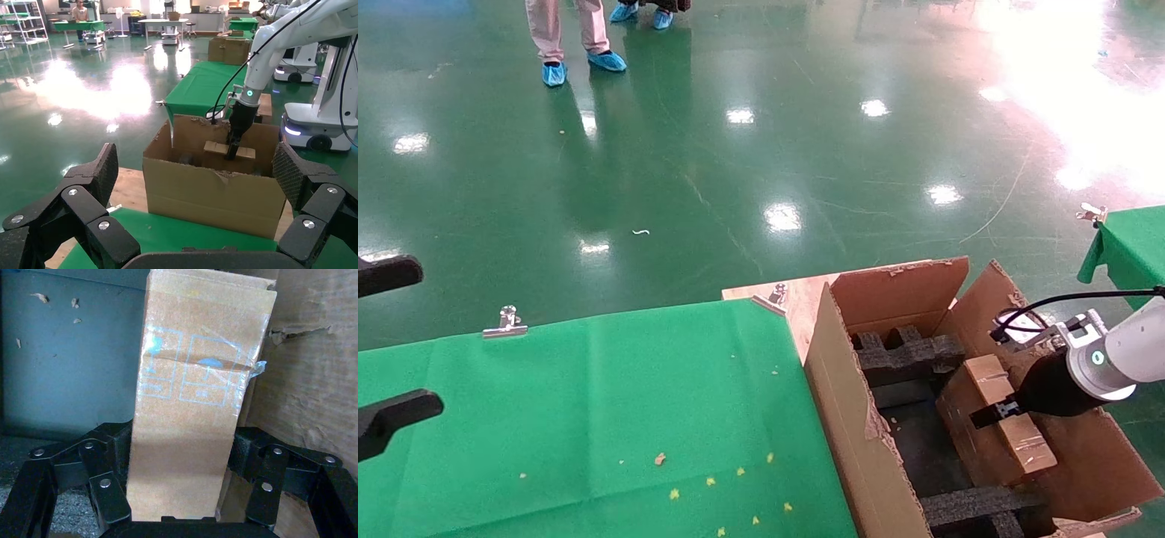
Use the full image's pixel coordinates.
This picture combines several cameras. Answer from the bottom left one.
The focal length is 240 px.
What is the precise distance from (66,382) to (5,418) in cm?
8.4

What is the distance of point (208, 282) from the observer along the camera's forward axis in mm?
109

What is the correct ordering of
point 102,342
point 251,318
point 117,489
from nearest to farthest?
point 117,489 < point 251,318 < point 102,342

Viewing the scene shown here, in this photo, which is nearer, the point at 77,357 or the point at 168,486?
the point at 168,486

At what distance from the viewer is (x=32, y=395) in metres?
0.261

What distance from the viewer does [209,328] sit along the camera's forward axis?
11.4 centimetres

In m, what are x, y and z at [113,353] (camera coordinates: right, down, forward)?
(-0.071, -0.054, 0.259)

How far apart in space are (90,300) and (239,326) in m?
0.185

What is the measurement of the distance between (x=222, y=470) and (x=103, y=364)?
0.606 ft

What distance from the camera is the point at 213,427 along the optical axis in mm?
125

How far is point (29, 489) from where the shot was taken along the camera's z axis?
0.264ft

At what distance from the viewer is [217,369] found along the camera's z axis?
0.118 metres

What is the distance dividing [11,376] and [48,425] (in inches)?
2.63

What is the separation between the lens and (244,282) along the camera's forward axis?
0.110 metres

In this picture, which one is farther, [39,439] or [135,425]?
[39,439]

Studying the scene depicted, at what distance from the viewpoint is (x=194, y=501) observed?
0.435 feet

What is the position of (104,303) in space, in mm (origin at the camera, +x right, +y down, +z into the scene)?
(-76, -101, 243)
